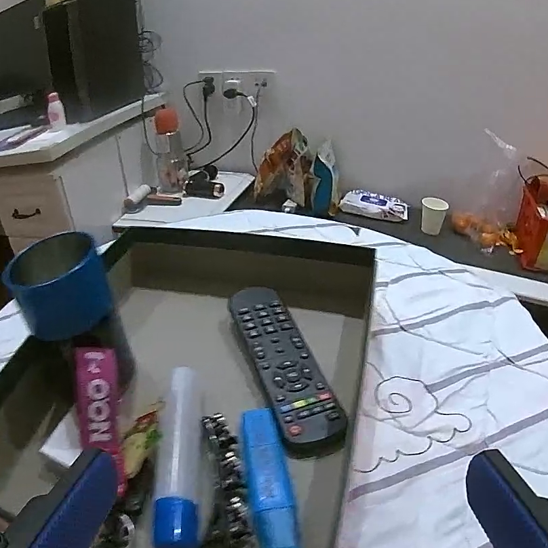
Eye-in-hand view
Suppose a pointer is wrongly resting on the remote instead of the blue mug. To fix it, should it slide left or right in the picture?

left

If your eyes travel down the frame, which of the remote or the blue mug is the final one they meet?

the remote

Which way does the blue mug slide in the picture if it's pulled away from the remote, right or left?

left

